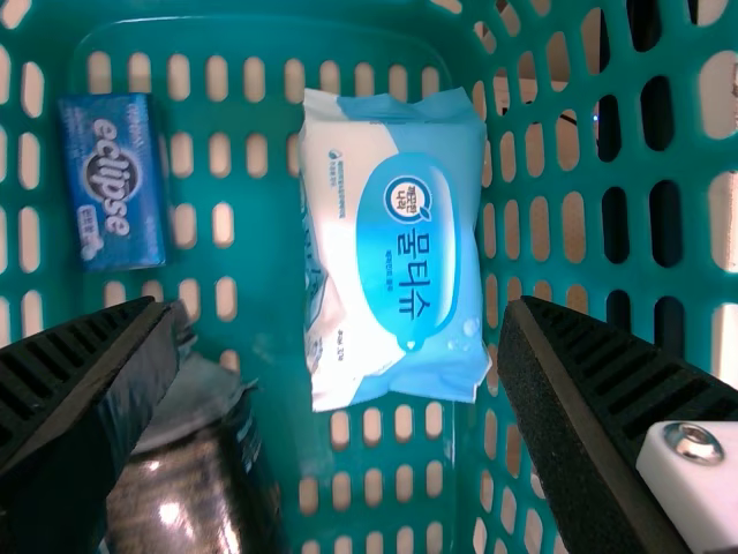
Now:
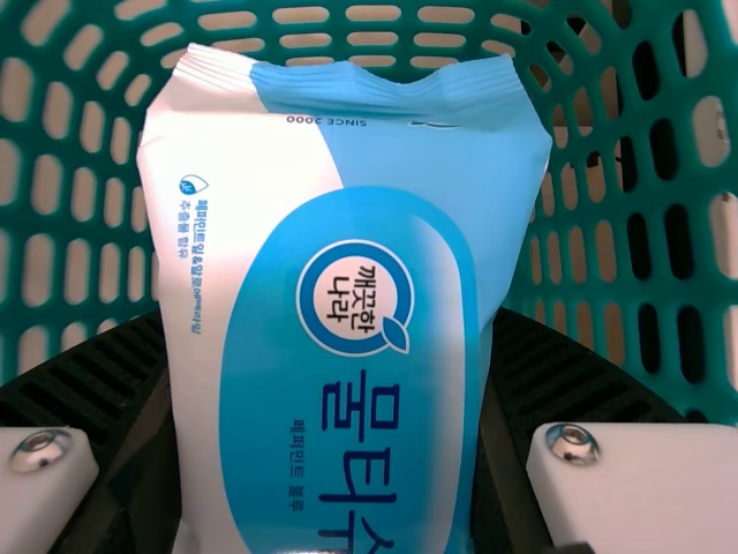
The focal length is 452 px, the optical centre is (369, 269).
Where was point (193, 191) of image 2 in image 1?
moved
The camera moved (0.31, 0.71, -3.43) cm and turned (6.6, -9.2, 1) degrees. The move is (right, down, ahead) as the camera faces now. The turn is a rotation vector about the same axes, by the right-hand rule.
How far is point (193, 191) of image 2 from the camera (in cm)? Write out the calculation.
Same point in image 1: it moved, so can't triangulate
Depth: about 7.9 cm
